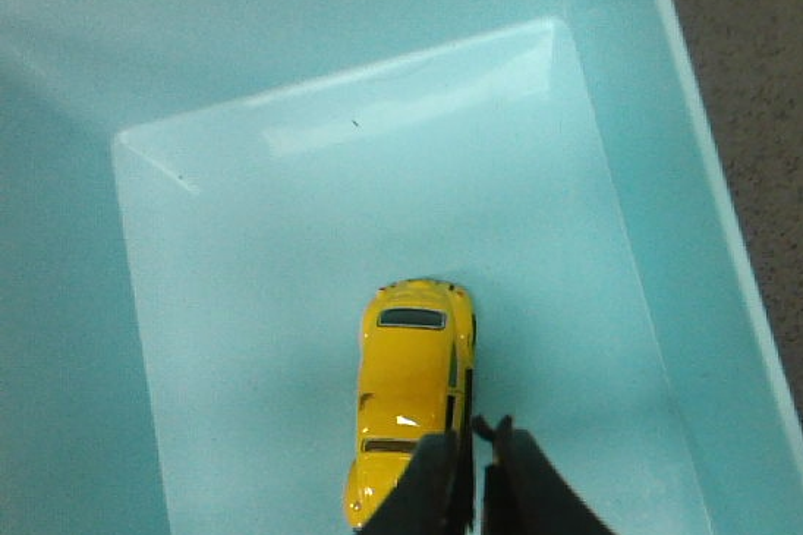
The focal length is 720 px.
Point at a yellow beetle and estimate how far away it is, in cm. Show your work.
Location: (418, 323)
Opposite edges: (358, 400), (468, 411)
Apparent span = sqrt((468 - 358)^2 + (411 - 400)^2) = 111 px
Actual span ≈ 4.4 cm
Depth = focal length * actual span / apparent span = 720 * 4.4 / 111 = 28.5 cm
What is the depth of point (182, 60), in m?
0.297
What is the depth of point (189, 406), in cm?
31.8
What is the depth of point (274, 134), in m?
0.337
